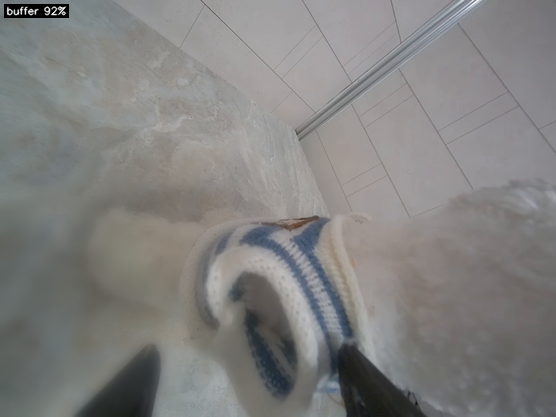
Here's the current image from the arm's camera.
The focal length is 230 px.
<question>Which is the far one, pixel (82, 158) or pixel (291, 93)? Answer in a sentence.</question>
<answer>I'd go with pixel (291, 93).</answer>
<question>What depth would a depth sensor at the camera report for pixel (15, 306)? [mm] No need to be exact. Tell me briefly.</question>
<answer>Approximately 122 millimeters.</answer>
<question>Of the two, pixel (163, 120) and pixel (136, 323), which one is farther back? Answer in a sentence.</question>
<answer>Pixel (163, 120), it's more distant.</answer>
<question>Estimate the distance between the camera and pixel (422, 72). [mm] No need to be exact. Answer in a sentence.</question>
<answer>It's about 679 millimeters away.</answer>
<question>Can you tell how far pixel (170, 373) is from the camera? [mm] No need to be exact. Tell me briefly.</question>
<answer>About 179 millimeters from the camera.</answer>
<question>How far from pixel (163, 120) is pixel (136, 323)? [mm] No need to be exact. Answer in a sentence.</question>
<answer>It's about 241 millimeters.</answer>
